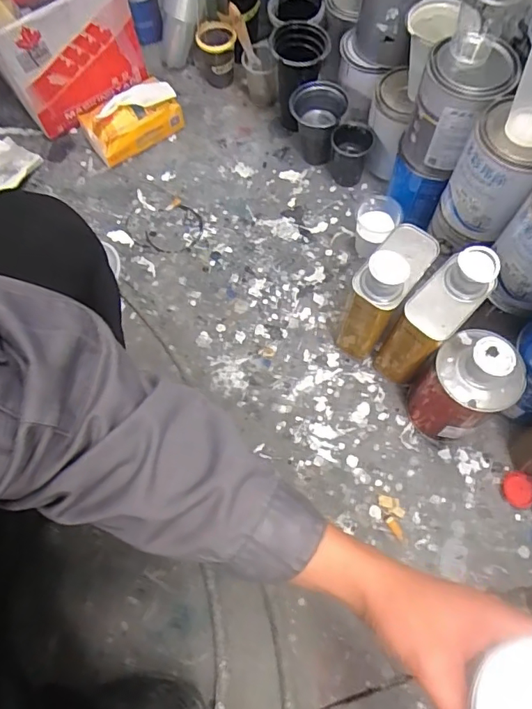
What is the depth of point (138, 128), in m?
0.83
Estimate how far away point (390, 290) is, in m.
0.62
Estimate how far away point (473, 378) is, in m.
0.57
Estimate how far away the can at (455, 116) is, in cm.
64.2
